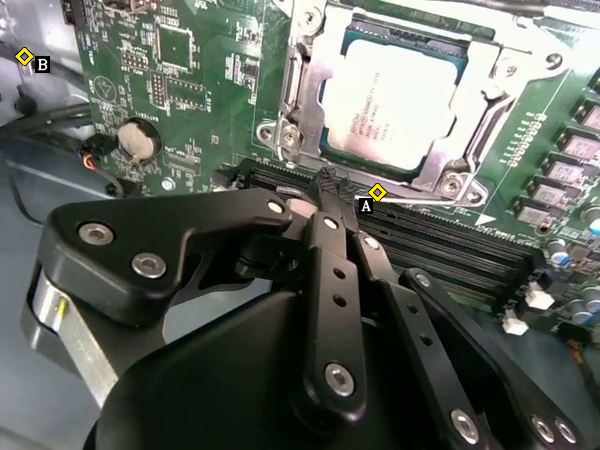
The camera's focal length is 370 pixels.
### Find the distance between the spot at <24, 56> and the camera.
roughly 19.8 cm

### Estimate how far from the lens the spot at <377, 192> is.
roughly 16.9 cm

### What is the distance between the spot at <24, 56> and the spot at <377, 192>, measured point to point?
roughly 20.0 cm

